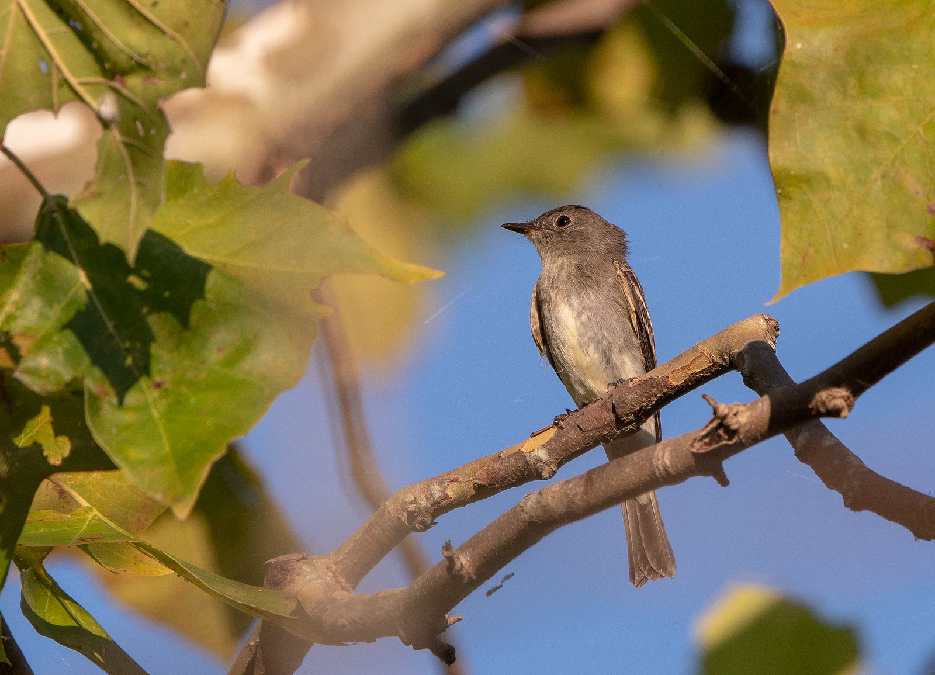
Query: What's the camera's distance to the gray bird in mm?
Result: 440mm.
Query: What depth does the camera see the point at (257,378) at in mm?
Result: 246mm.
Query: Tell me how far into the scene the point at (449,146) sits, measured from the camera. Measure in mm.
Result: 389mm.
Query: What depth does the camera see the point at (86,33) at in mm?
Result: 247mm.
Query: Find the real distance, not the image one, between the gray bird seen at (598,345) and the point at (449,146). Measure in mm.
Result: 96mm.
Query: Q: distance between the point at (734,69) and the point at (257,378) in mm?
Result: 181mm.
